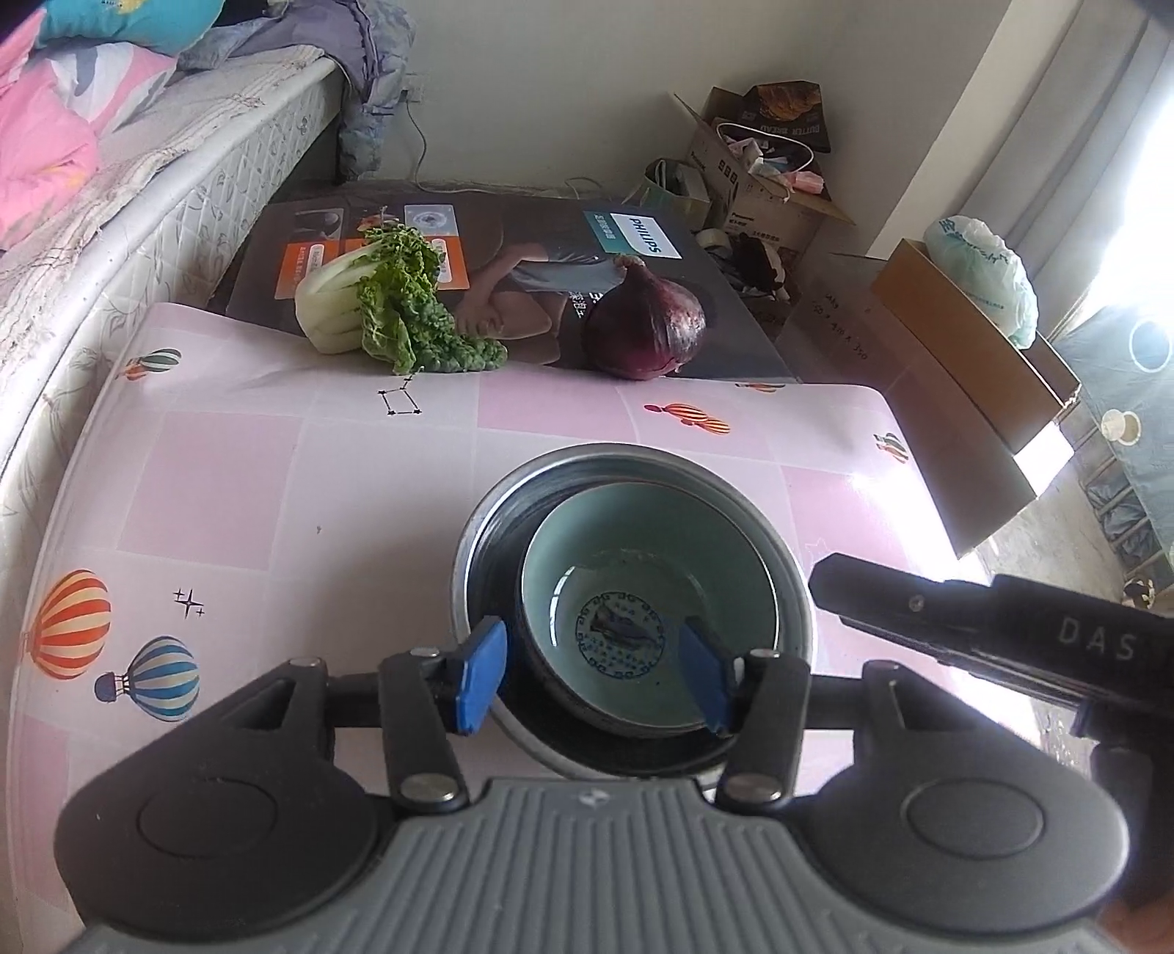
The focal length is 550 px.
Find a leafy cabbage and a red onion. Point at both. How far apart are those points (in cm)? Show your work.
Leafy cabbage: pixel (389, 301), depth ≈ 34.9 cm
Red onion: pixel (646, 323), depth ≈ 40.0 cm
Difference across the image ≈ 18.4 cm
Depth difference = 40.0 - 34.9 = 5.1 cm
Total distance = √(difference across the image² + depth difference²) = √(18.4² + 5.1²) = 19.1 cm
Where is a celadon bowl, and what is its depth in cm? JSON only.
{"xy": [646, 588], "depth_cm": 25.8}
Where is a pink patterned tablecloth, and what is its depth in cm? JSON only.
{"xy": [294, 470], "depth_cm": 27.2}
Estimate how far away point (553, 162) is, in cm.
142.5
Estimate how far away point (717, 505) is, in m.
0.271
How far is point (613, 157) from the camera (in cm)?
143.1
